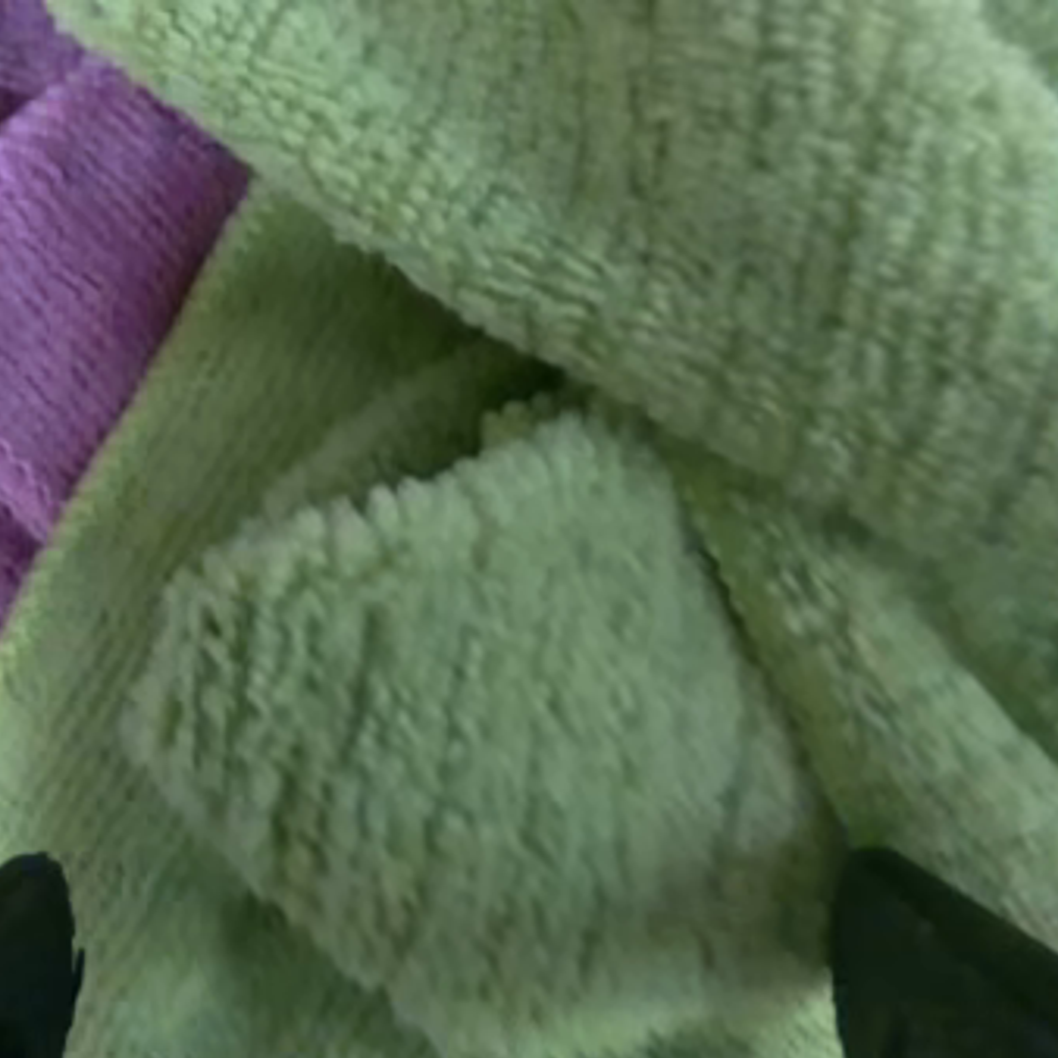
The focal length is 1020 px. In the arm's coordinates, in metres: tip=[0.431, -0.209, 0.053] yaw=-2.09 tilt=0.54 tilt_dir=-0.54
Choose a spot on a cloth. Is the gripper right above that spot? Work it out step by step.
Cloth: pixel (931, 561)
Spot straight below the gripper: (436, 932)
Error right in the image ≈ 0.041 m
Error up in the image ≈ 0.034 m
Image right, in the arm's axes = (cos(yaw), sin(yaw)) = (cos(-2.09), sin(-2.09)) = (-0.496, -0.868)
Image up, in the arm's axes = (-sin(yaw), cos(yaw)) = (0.868, -0.496)
Move = error right · image right + error up · image up = 0.041 · (-0.496, -0.868) + 0.034 · (0.868, -0.496) = (0.009, -0.052) m
New position = tip + move = (0.431, -0.209) + (0.009, -0.052) = (0.440, -0.261) m
Distance to move = √(0.009² + (-0.052)²) = 0.053 m
Lined up (within 0.02 m)? 0.053 ≥ 0.02, so no
